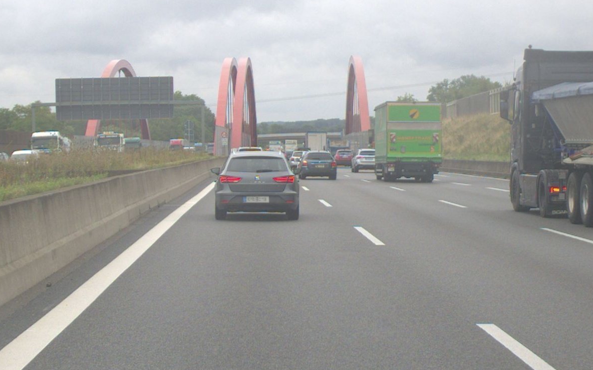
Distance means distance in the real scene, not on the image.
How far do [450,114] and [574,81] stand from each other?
128 ft

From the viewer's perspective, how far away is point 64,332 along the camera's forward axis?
45.7ft

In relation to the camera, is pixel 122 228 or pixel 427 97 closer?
pixel 122 228

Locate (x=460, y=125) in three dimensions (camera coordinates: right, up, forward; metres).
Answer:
(7.48, 2.70, 78.66)

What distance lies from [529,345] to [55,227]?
8.31 meters

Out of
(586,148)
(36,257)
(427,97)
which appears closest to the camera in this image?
(36,257)

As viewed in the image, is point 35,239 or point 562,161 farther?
point 562,161

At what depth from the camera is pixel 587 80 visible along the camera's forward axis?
124ft

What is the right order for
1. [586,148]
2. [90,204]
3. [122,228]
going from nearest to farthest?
[90,204] → [122,228] → [586,148]

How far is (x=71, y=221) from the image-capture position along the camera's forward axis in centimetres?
2179

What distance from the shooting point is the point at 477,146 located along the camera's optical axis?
78553 mm

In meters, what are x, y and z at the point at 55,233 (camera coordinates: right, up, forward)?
(-2.82, -0.57, 20.03)

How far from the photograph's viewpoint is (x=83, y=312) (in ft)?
51.1

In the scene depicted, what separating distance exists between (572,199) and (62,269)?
18232 mm

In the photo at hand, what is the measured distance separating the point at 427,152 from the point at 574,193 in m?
42.7

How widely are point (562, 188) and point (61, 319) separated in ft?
77.0

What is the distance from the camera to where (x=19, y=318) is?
1520cm

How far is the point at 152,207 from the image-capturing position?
35.4 metres

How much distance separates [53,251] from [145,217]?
13192mm

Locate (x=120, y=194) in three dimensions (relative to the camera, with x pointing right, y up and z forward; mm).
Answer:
(-2993, -162, 29170)

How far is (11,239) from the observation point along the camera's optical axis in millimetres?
16588

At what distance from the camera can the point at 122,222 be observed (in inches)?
1104

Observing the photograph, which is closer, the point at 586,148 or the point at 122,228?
the point at 122,228
